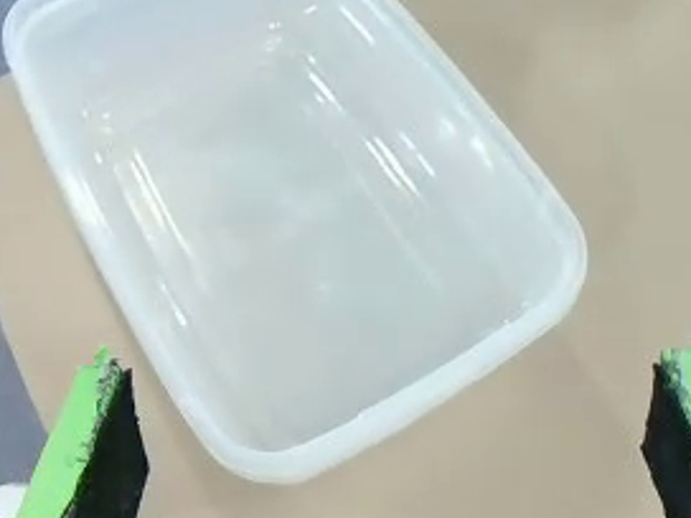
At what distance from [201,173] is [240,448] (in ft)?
0.80

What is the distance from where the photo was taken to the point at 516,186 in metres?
0.46

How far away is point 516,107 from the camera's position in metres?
0.62

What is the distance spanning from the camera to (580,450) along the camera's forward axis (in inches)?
20.06

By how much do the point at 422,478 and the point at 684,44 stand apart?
377 mm

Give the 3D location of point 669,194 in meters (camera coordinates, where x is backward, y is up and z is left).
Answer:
(-0.585, 0.040, -0.214)

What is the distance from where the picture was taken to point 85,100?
1.921 ft

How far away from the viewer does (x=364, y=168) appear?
0.59 meters

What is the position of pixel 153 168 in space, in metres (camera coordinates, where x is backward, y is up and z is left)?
(-0.589, 0.057, 0.125)

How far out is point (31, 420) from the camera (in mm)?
1447

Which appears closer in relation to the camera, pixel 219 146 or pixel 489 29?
pixel 219 146

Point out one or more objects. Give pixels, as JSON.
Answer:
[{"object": "see-through tub", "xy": [275, 199]}]

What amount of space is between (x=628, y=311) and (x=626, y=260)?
0.114 ft

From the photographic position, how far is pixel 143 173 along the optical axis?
58.8cm

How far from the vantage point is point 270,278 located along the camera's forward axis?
558mm

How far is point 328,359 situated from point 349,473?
68 mm

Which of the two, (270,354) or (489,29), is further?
(489,29)
